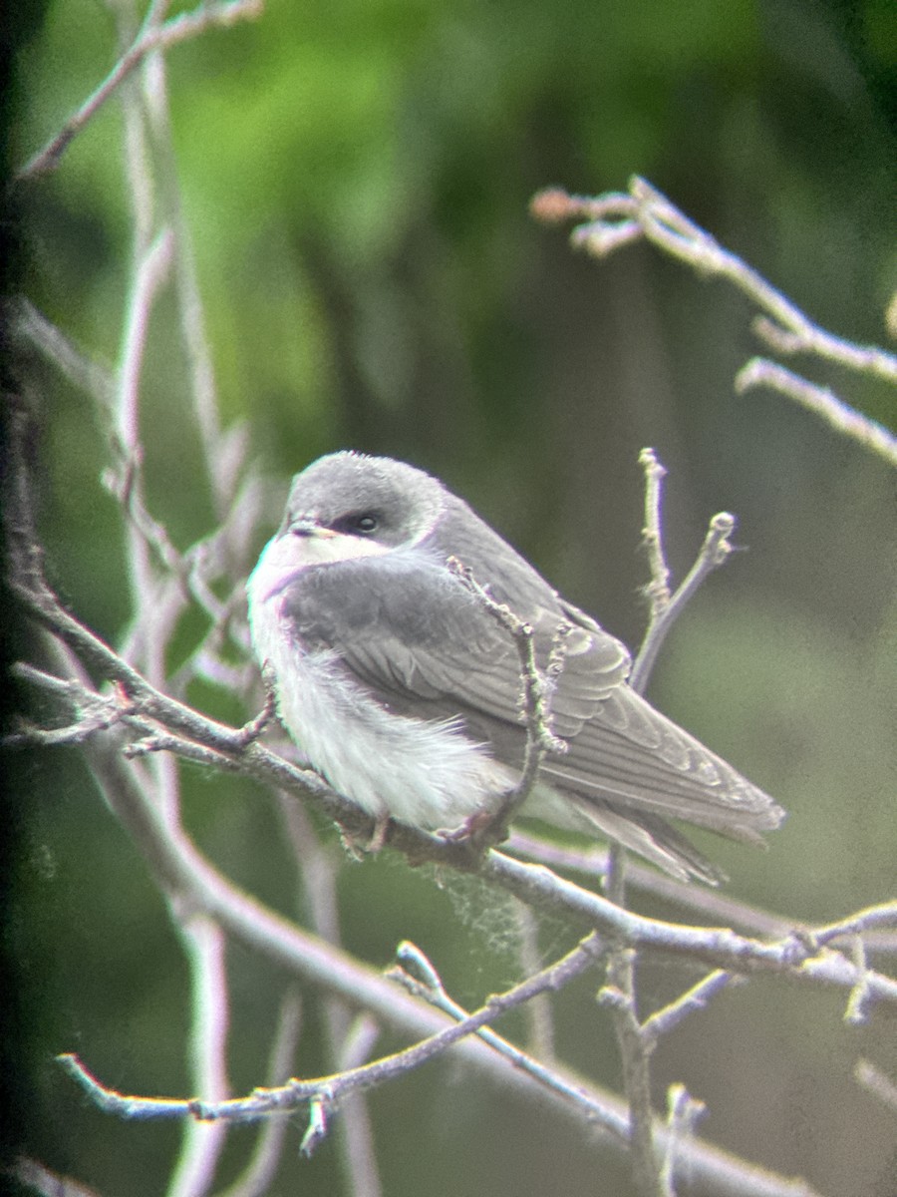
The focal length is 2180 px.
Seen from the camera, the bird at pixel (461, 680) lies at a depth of 0.437m.
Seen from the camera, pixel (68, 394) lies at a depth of 0.459m.
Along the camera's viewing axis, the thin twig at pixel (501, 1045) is 0.398m out.
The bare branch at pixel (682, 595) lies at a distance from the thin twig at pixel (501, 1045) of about 0.089m.
